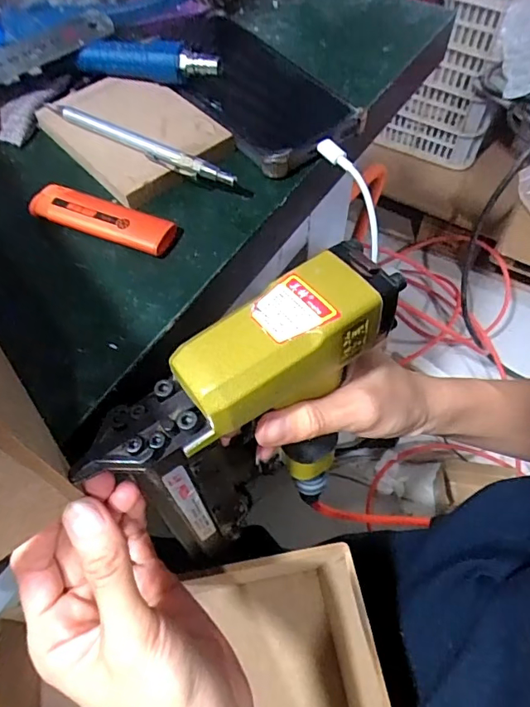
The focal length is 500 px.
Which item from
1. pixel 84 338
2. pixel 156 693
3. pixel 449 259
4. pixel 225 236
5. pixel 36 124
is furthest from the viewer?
pixel 449 259

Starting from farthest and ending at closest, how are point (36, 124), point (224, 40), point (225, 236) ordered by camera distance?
point (224, 40), point (36, 124), point (225, 236)

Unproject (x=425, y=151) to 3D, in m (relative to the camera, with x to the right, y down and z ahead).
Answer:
(0.382, -0.481, 1.193)

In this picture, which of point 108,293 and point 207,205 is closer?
point 108,293

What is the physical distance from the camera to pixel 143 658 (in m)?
0.195

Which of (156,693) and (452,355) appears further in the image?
(452,355)

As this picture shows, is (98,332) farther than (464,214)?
No

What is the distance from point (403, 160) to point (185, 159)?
1040 mm

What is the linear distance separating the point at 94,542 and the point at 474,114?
3.942 feet

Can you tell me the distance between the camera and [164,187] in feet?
0.942

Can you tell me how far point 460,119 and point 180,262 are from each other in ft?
3.521

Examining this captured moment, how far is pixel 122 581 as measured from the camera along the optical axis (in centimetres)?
20.0

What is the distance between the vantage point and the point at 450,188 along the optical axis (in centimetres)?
117.7

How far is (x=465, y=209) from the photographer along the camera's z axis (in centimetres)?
115.2

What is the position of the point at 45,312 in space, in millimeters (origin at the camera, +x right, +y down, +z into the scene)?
(-113, -21, 258)

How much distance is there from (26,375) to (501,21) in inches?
42.63

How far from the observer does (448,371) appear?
1.085 m

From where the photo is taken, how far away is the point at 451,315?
110.1 cm

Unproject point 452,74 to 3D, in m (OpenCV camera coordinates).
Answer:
(0.391, -0.581, 1.042)

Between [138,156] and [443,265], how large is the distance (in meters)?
1.092

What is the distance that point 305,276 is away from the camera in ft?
0.705

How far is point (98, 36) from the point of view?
0.326 metres

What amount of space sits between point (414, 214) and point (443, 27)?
0.869 m
